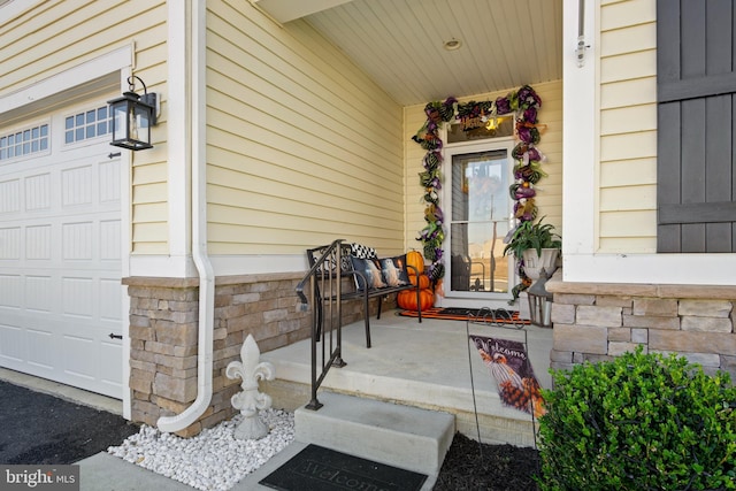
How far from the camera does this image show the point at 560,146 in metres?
4.68

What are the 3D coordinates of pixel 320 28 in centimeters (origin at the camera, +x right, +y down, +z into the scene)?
(-45, -207, 374)

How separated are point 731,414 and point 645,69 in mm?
1570

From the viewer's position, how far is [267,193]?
10.2 feet

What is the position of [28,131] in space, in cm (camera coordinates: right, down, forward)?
(-327, -110, 378)

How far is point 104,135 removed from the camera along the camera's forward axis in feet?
10.3

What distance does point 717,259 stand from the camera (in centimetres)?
180

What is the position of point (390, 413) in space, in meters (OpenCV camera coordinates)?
(0.13, 0.95, 2.21)

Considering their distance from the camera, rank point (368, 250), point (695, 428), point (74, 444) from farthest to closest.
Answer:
point (368, 250)
point (74, 444)
point (695, 428)

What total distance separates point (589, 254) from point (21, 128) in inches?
197

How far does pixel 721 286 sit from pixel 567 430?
104 centimetres

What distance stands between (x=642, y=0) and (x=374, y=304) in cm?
366

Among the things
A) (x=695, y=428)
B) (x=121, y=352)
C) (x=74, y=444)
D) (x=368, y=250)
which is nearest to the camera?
(x=695, y=428)

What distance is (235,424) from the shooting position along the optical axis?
2623 mm

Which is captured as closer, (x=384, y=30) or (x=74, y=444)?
(x=74, y=444)

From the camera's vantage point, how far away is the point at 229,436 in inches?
96.8

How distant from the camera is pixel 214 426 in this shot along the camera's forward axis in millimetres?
2602

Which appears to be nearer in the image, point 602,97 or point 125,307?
point 602,97

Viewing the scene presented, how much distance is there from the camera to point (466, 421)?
217 cm

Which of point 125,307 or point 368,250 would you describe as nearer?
point 125,307

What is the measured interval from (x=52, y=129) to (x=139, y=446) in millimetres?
2911

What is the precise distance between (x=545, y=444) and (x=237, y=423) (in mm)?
1967

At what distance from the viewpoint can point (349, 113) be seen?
14.2ft
